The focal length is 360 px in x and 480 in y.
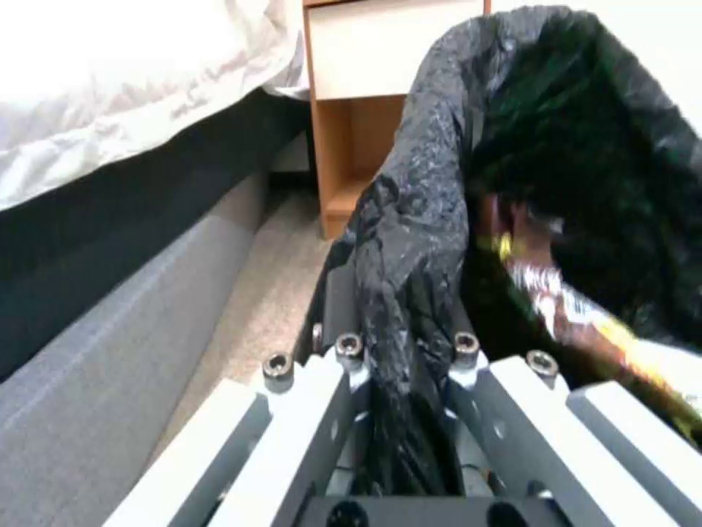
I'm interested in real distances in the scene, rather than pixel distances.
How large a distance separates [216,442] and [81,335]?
17.51 inches

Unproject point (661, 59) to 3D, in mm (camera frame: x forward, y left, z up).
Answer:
(892, -778, 380)

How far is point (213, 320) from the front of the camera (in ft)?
2.328

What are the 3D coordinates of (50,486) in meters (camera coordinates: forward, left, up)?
(0.362, 0.307, -0.172)

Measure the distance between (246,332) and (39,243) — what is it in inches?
15.18

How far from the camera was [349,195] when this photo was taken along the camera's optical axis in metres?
1.027

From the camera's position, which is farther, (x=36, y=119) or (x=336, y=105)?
(x=336, y=105)

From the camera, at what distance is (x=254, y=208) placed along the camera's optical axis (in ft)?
3.354

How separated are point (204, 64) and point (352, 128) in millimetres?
681

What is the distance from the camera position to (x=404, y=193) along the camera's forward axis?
0.119 metres

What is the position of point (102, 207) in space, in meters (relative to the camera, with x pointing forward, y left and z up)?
(0.437, 0.306, 0.050)

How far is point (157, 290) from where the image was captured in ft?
1.706

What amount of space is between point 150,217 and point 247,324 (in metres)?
0.273

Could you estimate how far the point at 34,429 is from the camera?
0.345 meters

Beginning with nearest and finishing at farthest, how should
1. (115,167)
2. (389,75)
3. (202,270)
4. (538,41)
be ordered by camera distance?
(538,41) < (115,167) < (202,270) < (389,75)

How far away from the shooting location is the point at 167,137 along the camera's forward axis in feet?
1.586

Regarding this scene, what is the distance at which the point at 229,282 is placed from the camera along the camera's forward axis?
80.5 cm

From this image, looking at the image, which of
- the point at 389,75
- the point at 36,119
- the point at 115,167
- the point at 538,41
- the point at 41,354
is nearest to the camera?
the point at 538,41

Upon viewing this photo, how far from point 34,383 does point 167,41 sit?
0.330m

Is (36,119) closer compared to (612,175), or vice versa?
(612,175)

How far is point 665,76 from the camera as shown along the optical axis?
906mm

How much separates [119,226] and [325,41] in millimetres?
536

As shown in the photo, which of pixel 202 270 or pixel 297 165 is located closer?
pixel 202 270
